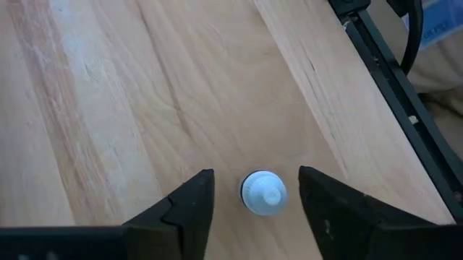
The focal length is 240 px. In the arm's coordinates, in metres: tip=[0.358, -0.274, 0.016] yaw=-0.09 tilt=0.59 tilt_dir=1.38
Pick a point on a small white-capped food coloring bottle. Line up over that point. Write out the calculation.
Small white-capped food coloring bottle: at (263, 193)
Spot straight below the gripper: (255, 173)
Error right in the image ≈ -0.001 m
Error up in the image ≈ -0.008 m
Image right, in the arm's axes = (cos(yaw), sin(yaw)) = (cos(-0.09), sin(-0.09)) = (0.996, -0.090)
Image up, in the arm's axes = (-sin(yaw), cos(yaw)) = (0.090, 0.996)
Move = error right × image right + error up × image up = -0.001 × (0.996, -0.090) + (-0.008) × (0.090, 0.996) = (-0.002, -0.008) m
Goal = tip + move = (0.358, -0.274) + (-0.002, -0.008) = (0.356, -0.282) m
Length of the move = √((-0.002)² + (-0.008)²) = 0.008 m
Lined up before moving (within 0.02 m)? 0.008 < 0.02, so yes
